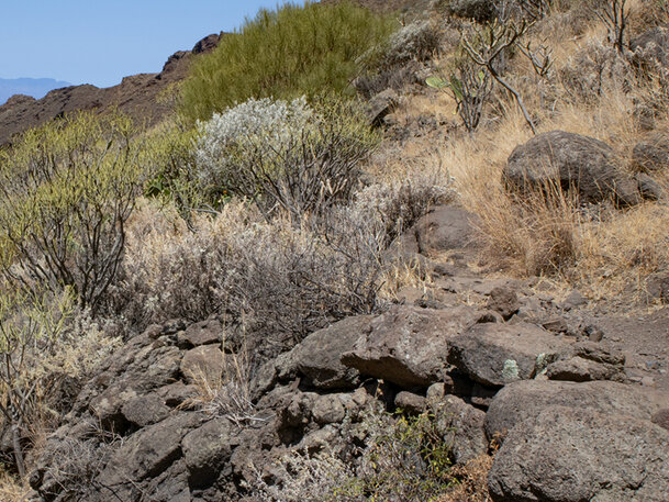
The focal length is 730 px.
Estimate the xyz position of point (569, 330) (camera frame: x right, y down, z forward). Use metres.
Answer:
(1.12, 0.39, 3.98)

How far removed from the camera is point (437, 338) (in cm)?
353

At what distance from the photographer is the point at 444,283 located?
5.15 metres

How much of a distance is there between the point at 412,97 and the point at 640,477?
11.1 meters

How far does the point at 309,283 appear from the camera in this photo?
4.51 metres

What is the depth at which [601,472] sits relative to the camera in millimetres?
2560

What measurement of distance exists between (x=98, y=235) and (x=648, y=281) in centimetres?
408

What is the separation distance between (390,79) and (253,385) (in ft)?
38.9

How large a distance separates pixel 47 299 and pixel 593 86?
20.1 ft

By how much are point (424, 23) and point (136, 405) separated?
1375cm

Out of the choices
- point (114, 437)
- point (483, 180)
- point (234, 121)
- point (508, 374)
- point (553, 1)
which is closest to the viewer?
point (508, 374)

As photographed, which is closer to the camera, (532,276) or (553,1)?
(532,276)

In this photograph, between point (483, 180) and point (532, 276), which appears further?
point (483, 180)

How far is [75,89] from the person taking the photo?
41436 mm

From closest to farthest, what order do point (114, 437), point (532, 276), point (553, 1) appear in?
point (114, 437) < point (532, 276) < point (553, 1)

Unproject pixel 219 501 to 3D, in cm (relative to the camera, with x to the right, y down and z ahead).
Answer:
(-57, 123, 356)

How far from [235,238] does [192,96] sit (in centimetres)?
856

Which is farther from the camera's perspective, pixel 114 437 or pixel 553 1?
pixel 553 1

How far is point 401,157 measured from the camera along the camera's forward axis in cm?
901

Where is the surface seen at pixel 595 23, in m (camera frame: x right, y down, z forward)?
(3.69, -3.35, 11.80)

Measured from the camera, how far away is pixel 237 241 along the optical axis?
547cm

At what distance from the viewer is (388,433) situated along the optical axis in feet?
10.8

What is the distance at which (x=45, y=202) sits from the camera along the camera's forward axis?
5.92 metres
